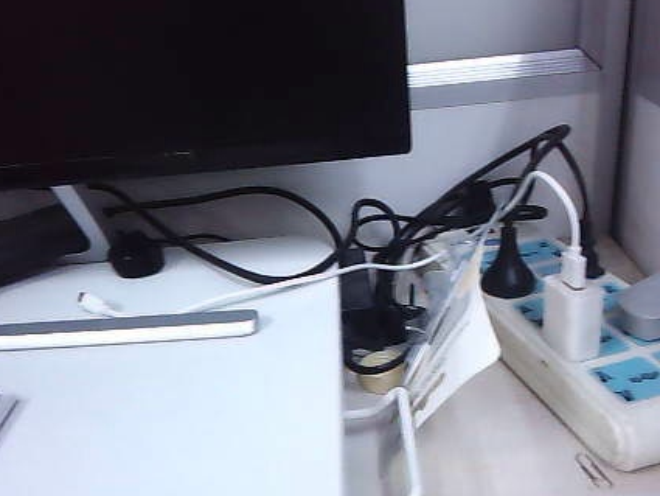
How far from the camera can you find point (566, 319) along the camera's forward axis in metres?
0.389

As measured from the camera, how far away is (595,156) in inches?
24.04

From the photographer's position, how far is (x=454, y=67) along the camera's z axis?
606 millimetres

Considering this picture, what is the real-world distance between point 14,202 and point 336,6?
0.329 meters

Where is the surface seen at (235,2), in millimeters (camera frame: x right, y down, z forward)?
(-52, -134, 397)

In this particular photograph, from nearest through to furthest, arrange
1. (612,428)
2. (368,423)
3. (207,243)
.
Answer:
(612,428)
(368,423)
(207,243)

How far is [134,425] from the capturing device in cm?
33.7

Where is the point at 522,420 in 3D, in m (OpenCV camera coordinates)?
(0.110, 0.099, 0.401)

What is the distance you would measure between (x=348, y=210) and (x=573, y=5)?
0.802ft

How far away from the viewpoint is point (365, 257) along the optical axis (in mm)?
591

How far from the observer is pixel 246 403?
0.346 metres

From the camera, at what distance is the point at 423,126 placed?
2.004 feet

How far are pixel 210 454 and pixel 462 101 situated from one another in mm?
398

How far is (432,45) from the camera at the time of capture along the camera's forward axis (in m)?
0.605

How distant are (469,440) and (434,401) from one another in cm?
5.0

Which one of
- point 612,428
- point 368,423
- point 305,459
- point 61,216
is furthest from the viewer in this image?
point 61,216

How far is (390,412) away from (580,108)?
13.45 inches

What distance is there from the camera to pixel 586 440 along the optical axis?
14.61 inches

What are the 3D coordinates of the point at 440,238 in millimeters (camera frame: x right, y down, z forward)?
(89, -7, 573)

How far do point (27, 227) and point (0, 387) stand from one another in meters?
0.167

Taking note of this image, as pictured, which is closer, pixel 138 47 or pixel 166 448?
pixel 166 448

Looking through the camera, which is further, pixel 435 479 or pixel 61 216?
pixel 61 216
